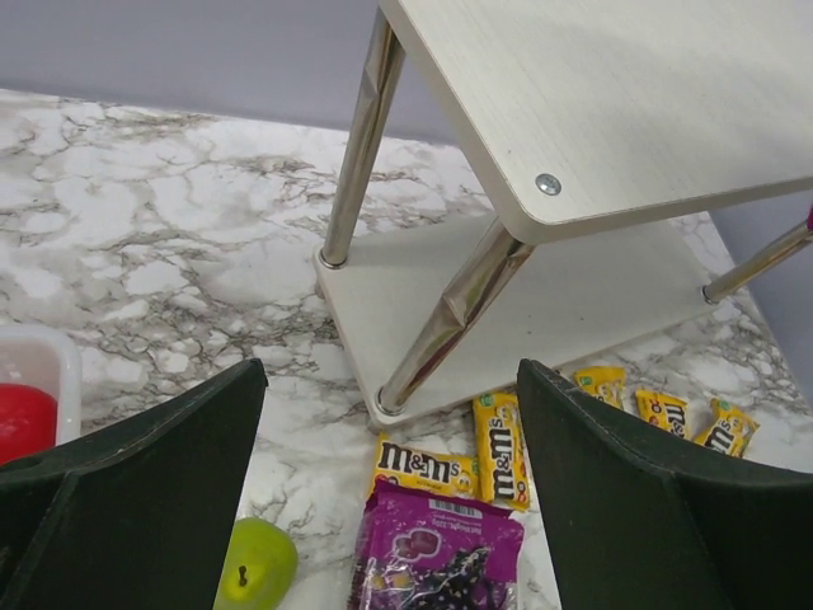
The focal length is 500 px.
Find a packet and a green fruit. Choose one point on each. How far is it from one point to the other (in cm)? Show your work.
Packet: pixel (433, 552), depth ≈ 39.3 cm
Green fruit: pixel (261, 562), depth ≈ 34.8 cm
Difference across the image ≈ 12.5 cm
Depth difference = 39.3 - 34.8 = 4.5 cm
Straight-line distance = √(difference across the image² + depth difference²) = √(12.5² + 4.5²) = 13.3 cm
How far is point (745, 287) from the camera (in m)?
0.77
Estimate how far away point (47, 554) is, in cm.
6.2
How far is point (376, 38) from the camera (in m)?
0.31
